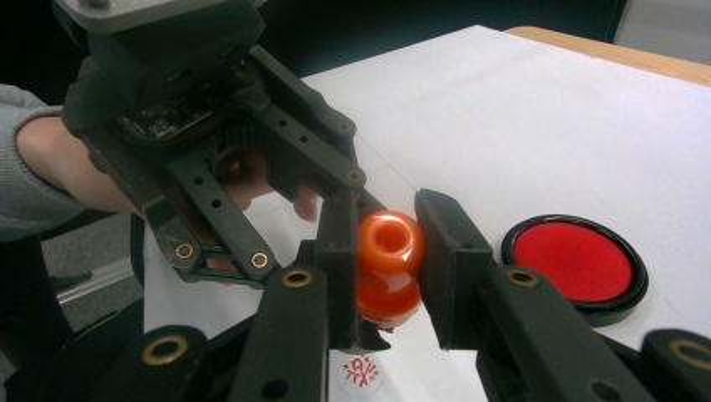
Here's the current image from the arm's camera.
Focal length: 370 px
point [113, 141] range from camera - 11.6 cm
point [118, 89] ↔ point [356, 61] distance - 46.3 cm
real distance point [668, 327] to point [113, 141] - 25.0 cm
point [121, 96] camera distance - 11.9 cm
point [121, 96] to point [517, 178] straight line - 25.0 cm
